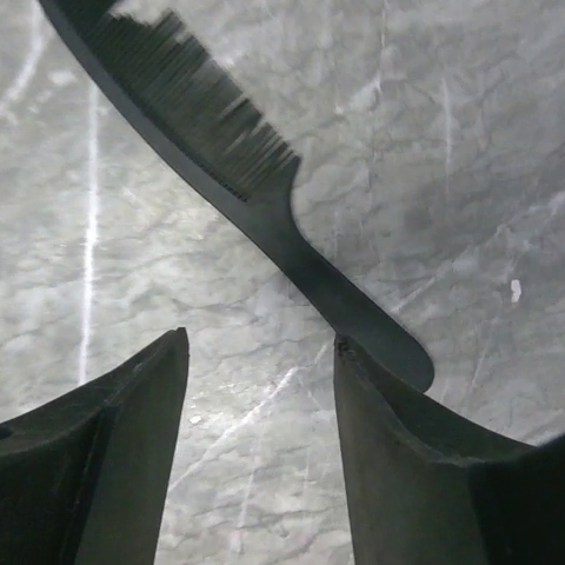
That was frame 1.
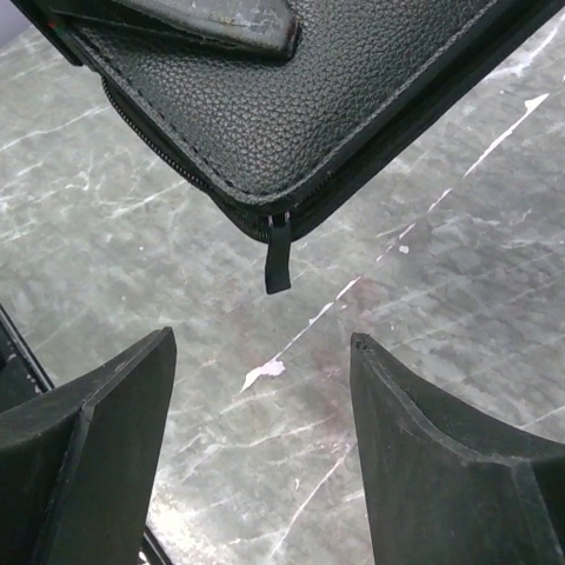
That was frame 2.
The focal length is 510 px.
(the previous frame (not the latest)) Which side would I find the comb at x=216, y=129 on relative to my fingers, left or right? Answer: Left
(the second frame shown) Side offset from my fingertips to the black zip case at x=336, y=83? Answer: Right by 2.2 cm
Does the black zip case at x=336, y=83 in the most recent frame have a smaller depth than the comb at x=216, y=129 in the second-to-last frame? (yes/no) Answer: Yes
